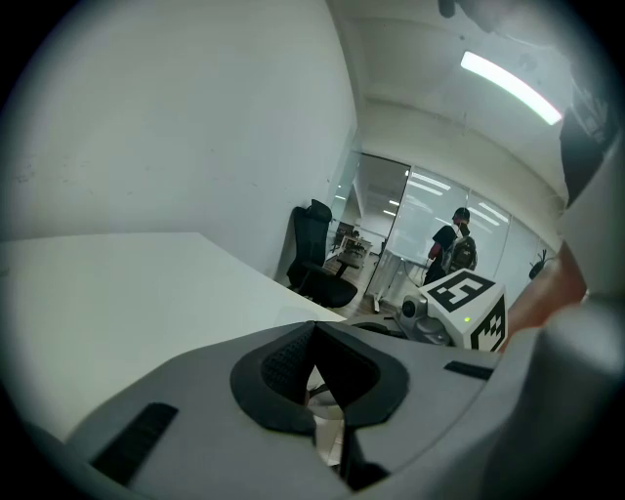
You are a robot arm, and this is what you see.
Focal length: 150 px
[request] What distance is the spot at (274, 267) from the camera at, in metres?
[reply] 1.219 m
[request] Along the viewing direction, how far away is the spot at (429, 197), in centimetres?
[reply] 193.5 cm
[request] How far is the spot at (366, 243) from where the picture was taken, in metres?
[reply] 2.423 m
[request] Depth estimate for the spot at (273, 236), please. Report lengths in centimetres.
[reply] 105.6 cm
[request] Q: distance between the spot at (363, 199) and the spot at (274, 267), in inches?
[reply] 78.7 in
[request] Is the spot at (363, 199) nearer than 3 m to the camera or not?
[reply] Yes
